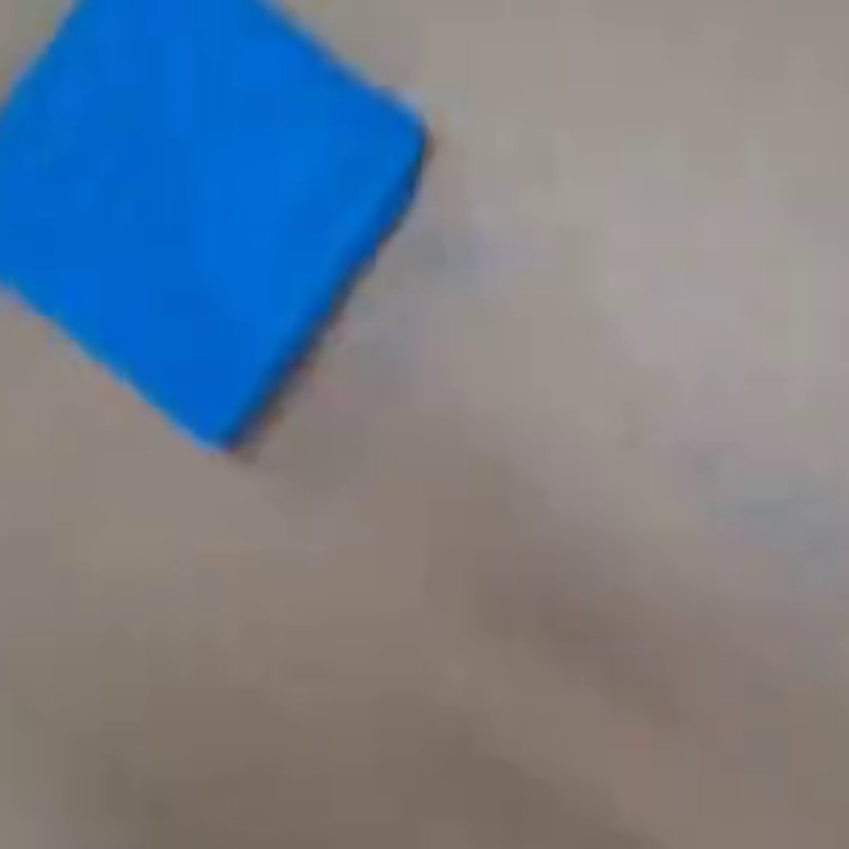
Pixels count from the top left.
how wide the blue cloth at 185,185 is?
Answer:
180 millimeters.
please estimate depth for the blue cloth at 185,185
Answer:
515 millimeters.
